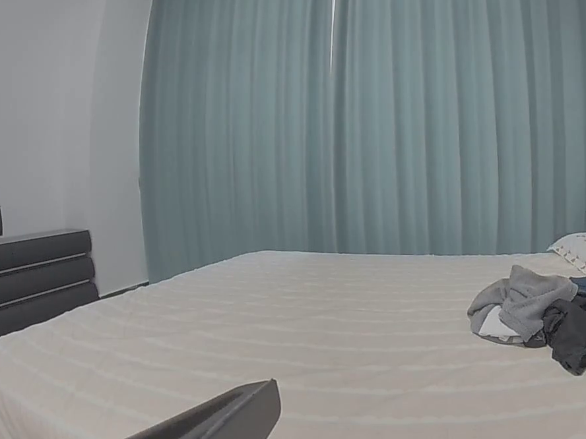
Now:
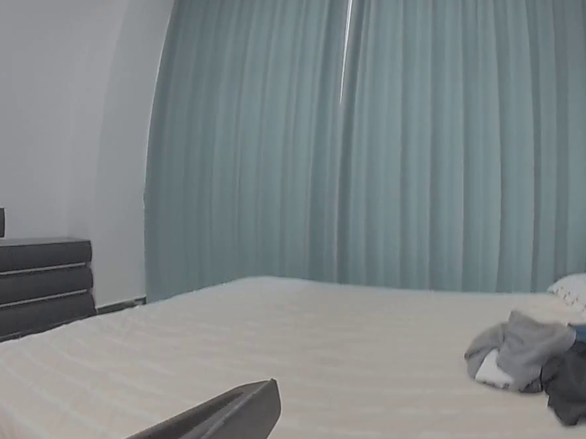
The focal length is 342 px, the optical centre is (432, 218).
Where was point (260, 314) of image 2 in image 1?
[263, 286]
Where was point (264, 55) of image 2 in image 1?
[251, 30]
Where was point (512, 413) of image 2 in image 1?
[517, 365]
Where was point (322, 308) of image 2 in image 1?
[323, 276]
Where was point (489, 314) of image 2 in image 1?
[491, 272]
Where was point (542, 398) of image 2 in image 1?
[546, 350]
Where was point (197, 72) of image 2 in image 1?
[184, 52]
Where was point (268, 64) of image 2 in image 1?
[255, 39]
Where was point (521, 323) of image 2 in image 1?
[523, 278]
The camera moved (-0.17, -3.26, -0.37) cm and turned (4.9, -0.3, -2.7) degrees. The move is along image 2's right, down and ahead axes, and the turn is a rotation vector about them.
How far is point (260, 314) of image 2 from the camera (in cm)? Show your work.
Match in image 1: (263, 286)
Lens distortion: too large to triangulate
Depth by eye: about 109.5 cm
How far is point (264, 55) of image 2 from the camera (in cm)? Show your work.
Match in image 1: (251, 30)
Lens distortion: too large to triangulate
Depth by eye: about 209.4 cm
